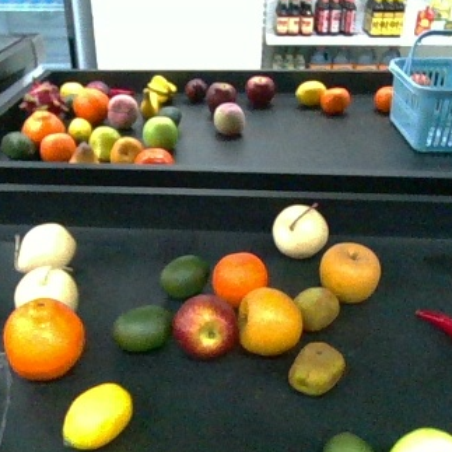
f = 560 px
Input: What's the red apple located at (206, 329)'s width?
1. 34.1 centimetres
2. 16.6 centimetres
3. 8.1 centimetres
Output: 3. 8.1 centimetres
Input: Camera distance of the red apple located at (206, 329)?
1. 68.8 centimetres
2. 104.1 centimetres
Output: 1. 68.8 centimetres
